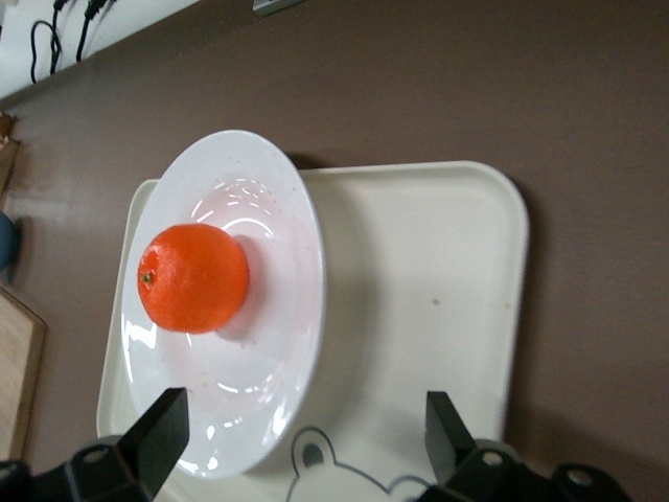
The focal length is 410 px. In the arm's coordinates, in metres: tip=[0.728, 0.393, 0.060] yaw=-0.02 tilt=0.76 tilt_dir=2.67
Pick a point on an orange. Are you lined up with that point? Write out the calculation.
Orange: at (193, 277)
Going straight down, the gripper lands at: (390, 383)
Offset right in the picture ≈ -0.102 m
Offset up in the picture ≈ 0.060 m
Picture right, in the arm's axes = (cos(yaw), sin(yaw)) = (cos(-0.02), sin(-0.02)) = (1.000, -0.020)
Picture up, in the arm's axes = (-sin(yaw), cos(yaw)) = (0.020, 1.000)
Move = offset right * picture right + offset up * picture up = -0.102 * (1.000, -0.020) + 0.060 * (0.020, 1.000) = (-0.101, 0.062) m
New position = tip + move = (0.728, 0.393) + (-0.101, 0.062) = (0.627, 0.455) m
Distance to move = sqrt((-0.101)^2 + 0.062^2) = 0.119 m
Lined up (within 0.02 m)? 0.119 >= 0.02, so no
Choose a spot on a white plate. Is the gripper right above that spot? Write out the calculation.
White plate: at (303, 242)
Going straight down, the gripper lands at: (390, 383)
Offset right in the picture ≈ -0.040 m
Offset up in the picture ≈ 0.077 m
Picture right, in the arm's axes = (cos(yaw), sin(yaw)) = (cos(-0.02), sin(-0.02)) = (1.000, -0.020)
Picture up, in the arm's axes = (-sin(yaw), cos(yaw)) = (0.020, 1.000)
Move = offset right * picture right + offset up * picture up = -0.040 * (1.000, -0.020) + 0.077 * (0.020, 1.000) = (-0.038, 0.078) m
New position = tip + move = (0.728, 0.393) + (-0.038, 0.078) = (0.690, 0.471) m
Distance to move = sqrt((-0.038)^2 + 0.078^2) = 0.087 m
Lined up (within 0.02 m)? 0.087 >= 0.02, so no
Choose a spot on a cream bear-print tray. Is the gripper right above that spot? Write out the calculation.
Cream bear-print tray: at (439, 271)
Going straight down, the gripper lands at: (390, 383)
Offset right in the picture ≈ 0.031 m
Offset up in the picture ≈ 0.056 m
Picture right, in the arm's axes = (cos(yaw), sin(yaw)) = (cos(-0.02), sin(-0.02)) = (1.000, -0.020)
Picture up, in the arm's axes = (-sin(yaw), cos(yaw)) = (0.020, 1.000)
Move = offset right * picture right + offset up * picture up = 0.031 * (1.000, -0.020) + 0.056 * (0.020, 1.000) = (0.032, 0.055) m
New position = tip + move = (0.728, 0.393) + (0.032, 0.055) = (0.760, 0.448) m
Distance to move = sqrt(0.032^2 + 0.055^2) = 0.064 m
Lined up (within 0.02 m)? 0.064 >= 0.02, so no
